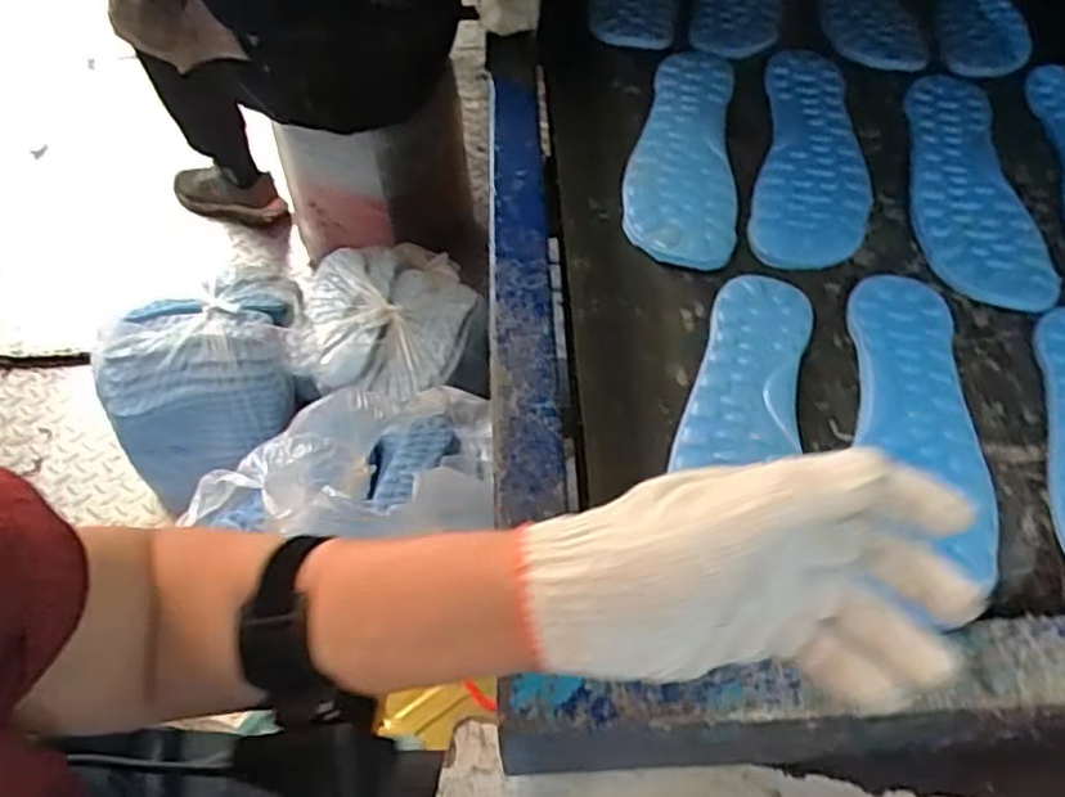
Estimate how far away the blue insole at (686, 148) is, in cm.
62.2
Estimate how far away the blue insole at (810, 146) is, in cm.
63.2
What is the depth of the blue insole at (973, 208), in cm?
61.2
